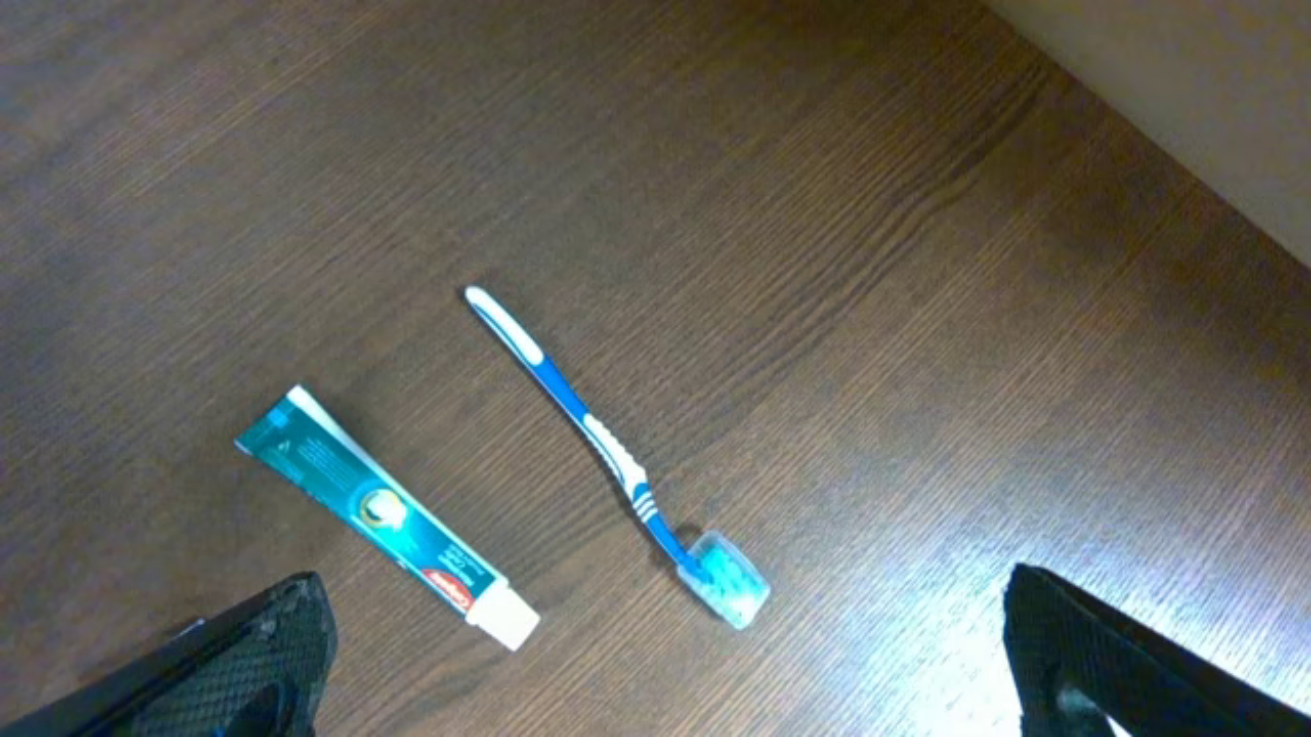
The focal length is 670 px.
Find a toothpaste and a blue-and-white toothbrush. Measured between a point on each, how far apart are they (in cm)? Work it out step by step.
Toothpaste: at (298, 439), depth ≈ 27.8 cm
Blue-and-white toothbrush: at (717, 572), depth ≈ 27.3 cm
Gap across the image ≈ 18.4 cm
Depth gap = 27.8 − 27.3 = 0.5 cm
Distance = √(gap across the image² + depth gap²) = √(18.4² + 0.5²) = 18.4 cm
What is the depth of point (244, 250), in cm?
31.0
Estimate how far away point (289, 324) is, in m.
0.302
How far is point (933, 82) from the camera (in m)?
0.356
